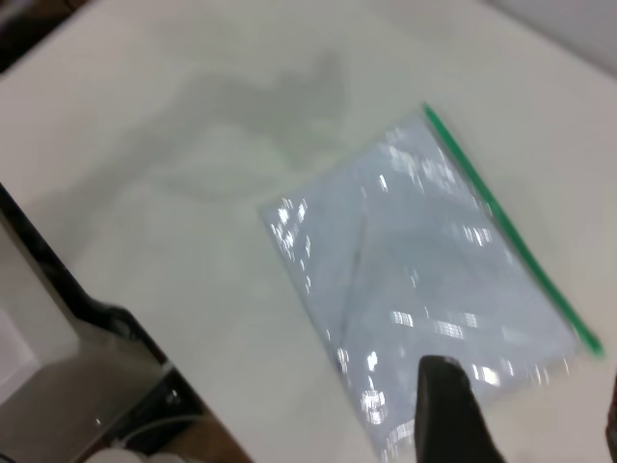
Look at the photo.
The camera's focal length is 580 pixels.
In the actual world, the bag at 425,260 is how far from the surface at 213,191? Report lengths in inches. Around 10.6 in, point to point.
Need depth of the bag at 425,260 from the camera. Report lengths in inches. It's 24.3 in away.
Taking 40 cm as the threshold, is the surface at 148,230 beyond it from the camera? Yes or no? yes
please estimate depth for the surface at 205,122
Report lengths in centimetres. The depth is 75.5 cm.
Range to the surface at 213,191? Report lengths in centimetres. 71.5 cm.
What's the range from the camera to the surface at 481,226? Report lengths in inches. 24.4 in.
